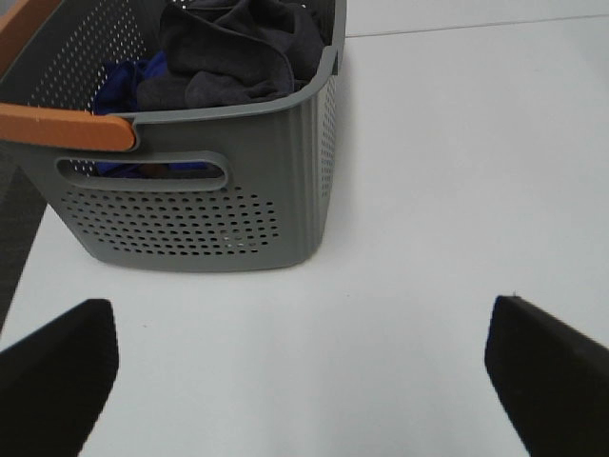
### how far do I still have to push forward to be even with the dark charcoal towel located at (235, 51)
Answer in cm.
37.5 centimeters

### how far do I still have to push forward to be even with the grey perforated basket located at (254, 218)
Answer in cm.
24.4 centimeters

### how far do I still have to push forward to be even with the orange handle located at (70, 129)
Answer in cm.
19.4 centimeters

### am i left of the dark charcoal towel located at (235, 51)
no

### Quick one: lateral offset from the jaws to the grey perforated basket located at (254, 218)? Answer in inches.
1.4 inches to the left

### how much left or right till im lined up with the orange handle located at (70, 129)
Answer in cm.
14.2 centimeters to the left

